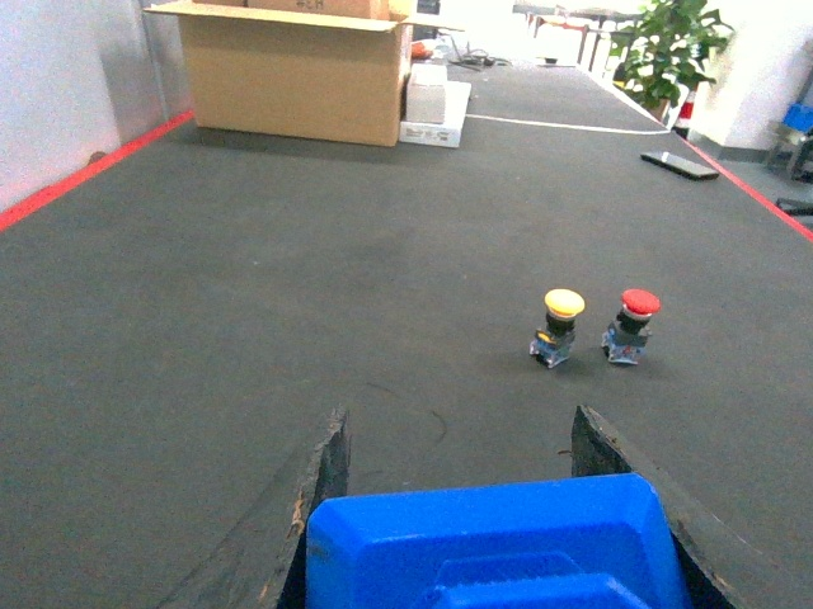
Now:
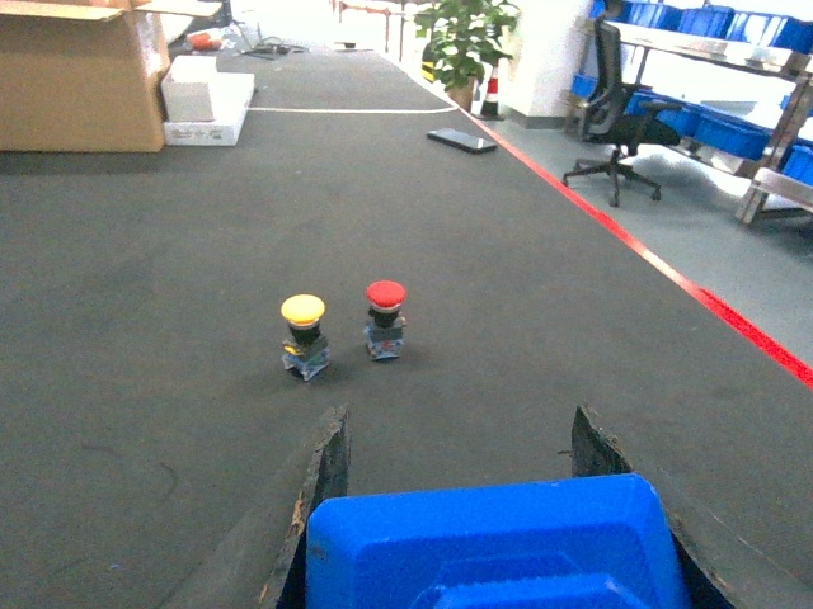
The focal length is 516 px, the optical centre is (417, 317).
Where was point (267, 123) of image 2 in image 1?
[483, 130]
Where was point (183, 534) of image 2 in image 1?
[458, 474]
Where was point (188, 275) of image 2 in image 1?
[433, 258]
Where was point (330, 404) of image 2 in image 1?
[574, 394]
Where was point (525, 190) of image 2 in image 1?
[753, 223]
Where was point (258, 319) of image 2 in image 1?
[500, 305]
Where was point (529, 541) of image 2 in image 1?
on the gripper
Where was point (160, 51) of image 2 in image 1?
[408, 59]
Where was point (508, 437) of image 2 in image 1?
[757, 462]
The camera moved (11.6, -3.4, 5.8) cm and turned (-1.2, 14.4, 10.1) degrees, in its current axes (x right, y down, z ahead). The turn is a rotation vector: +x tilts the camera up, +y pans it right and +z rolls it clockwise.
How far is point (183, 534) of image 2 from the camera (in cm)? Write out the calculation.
Match in image 1: (458, 474)
Lens distortion: small
Corrected for the turn = (458, 474) rotated by (1.2, -14.4, -10.1) degrees = (354, 465)
Parallax in x = 354 - 183 = 171 px
Pixels from centre = 354 - 417 = -63 px
Depth = (focal length * move right - pixels from centre * move ahead) / parallax = (516 * 11.6 - (-63) * 5.8) / 171 = (5985.6 - (-365.4)) / 171 = 6351 / 171 = 37.1 cm
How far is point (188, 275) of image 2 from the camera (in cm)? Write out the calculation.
Match in image 1: (433, 258)
Lens distortion: small
Corrected for the turn = (433, 258) rotated by (1.2, -14.4, -10.1) degrees = (290, 255)
Parallax in x = 290 - 188 = 102 px
Pixels from centre = 290 - 417 = -127 px
Depth = (focal length * move right - pixels from centre * move ahead) / parallax = (516 * 11.6 - (-127) * 5.8) / 102 = (5985.6 - (-736.6)) / 102 = 6722.2 / 102 = 65.9 cm
